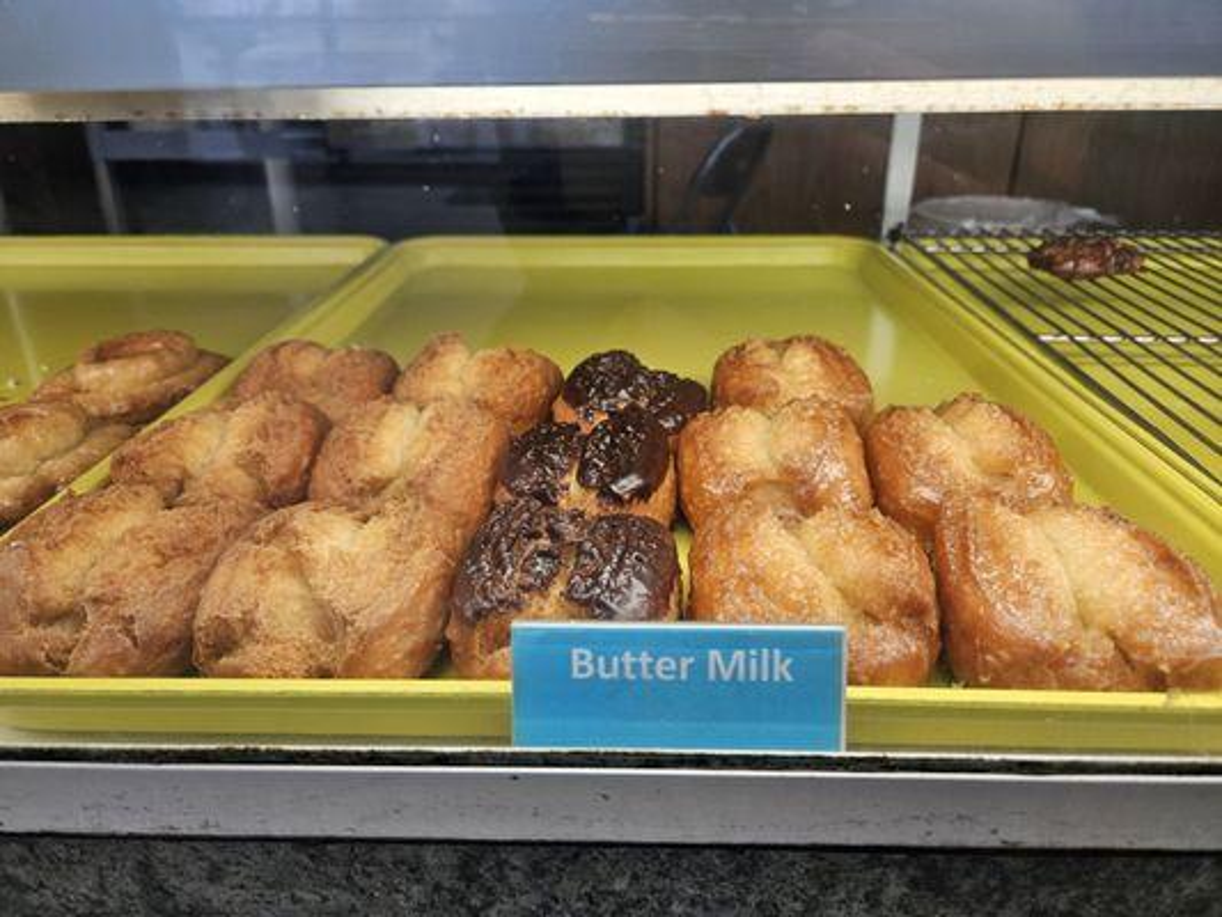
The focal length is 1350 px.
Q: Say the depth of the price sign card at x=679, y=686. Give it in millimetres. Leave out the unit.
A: 372
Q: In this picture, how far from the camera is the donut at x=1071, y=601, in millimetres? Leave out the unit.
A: 416
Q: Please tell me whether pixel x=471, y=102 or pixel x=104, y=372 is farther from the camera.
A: pixel x=104, y=372
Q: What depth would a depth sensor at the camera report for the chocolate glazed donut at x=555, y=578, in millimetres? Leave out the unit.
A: 424
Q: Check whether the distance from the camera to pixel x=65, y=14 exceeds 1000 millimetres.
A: No
